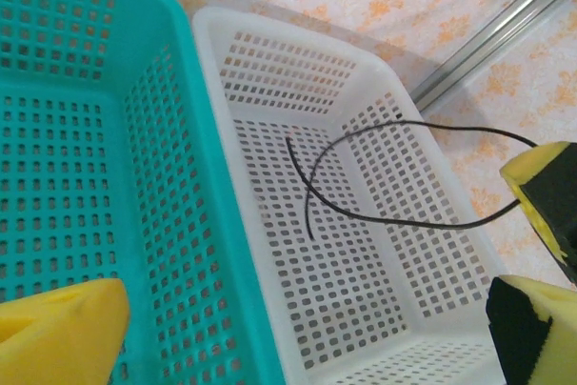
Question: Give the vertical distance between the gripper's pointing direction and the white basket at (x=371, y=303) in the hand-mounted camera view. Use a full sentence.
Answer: The vertical component of the white basket at (x=371, y=303)'s offset from the gripper axis, in the wrist image, is 0.224 metres down.

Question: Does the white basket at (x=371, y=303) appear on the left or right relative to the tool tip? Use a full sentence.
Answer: Relative to the end effector, the white basket at (x=371, y=303) falls on the right.

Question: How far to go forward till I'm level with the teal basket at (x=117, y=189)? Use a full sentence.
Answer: Moving straight along its axis, the tool tip reaches the level of the teal basket at (x=117, y=189) after 0.186 metres.

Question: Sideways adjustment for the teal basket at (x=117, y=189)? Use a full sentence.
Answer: Lining my fingers up with the teal basket at (x=117, y=189) takes a sideways move of 0.150 metres left.

